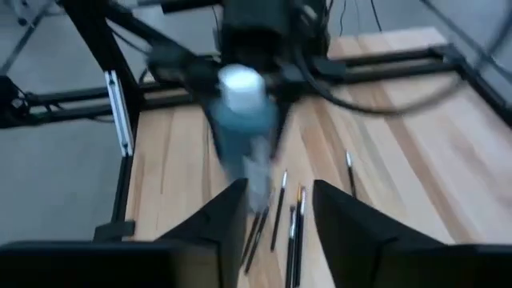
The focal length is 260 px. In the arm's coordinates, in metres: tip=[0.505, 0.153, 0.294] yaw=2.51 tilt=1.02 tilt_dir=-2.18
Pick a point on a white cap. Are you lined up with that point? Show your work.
White cap: pixel (241, 81)
Going straight down, the gripper lands: below the picture
Error right in the picture ~ -0.022 m
Error up in the picture ~ 0.100 m
Picture right, in the arm's axes = (cos(yaw), sin(yaw)) = (cos(2.51), sin(2.51)) = (-0.807, 0.590)
Picture up, in the arm's axes = (-sin(yaw), cos(yaw)) = (-0.590, -0.807)
Move = error right * picture right + error up * picture up = -0.022 * (-0.807, 0.590) + 0.100 * (-0.590, -0.807) = (-0.041, -0.094) m
Target = tip + move = (0.505, 0.153) + (-0.041, -0.094) = (0.464, 0.059) m
Distance to move = sqrt((-0.041)**2 + (-0.094)**2) = 0.103 m
Lined up (within 0.02 m)? 0.103 >= 0.02, so no
